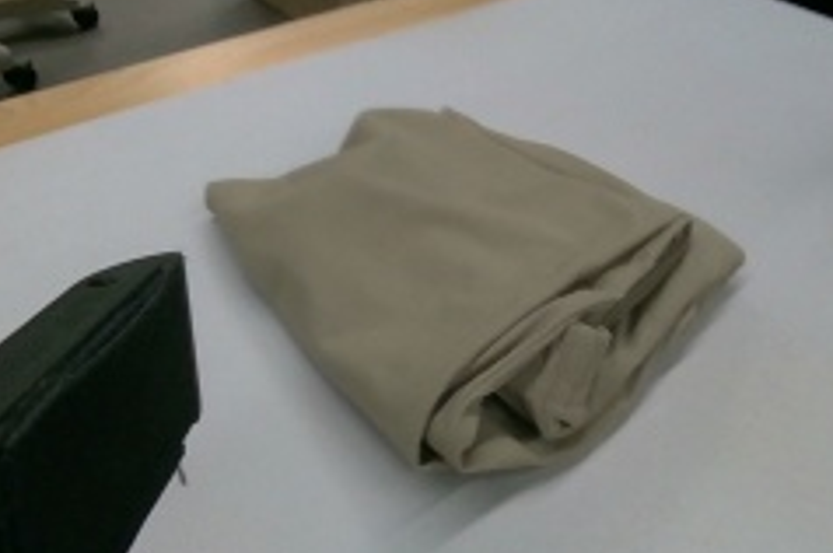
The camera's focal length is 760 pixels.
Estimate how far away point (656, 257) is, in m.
0.28
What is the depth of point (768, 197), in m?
0.38
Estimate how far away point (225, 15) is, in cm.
203.5
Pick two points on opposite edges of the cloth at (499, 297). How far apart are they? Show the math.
Real span ≈ 15.9 cm
Edge pixels: (319, 161), (635, 400)
Span in pixels = sqrt((635 - 319)^2 + (400 - 161)^2) = 396 px
